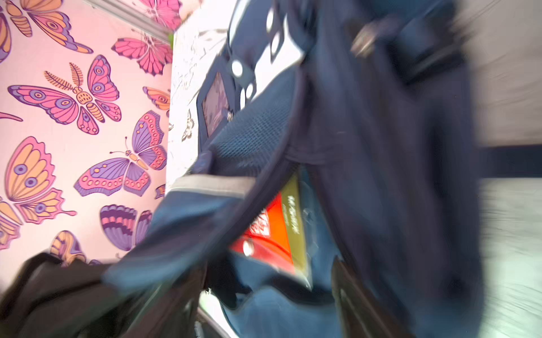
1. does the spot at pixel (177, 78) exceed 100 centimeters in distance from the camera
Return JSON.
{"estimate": false}
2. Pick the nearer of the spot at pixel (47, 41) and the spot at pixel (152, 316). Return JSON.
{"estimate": "spot at pixel (152, 316)"}
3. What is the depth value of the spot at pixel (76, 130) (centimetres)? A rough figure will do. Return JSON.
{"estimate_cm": 51}
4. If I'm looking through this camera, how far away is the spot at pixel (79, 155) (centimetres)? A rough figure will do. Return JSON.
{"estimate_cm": 51}
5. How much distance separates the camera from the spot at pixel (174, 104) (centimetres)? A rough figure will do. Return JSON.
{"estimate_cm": 59}
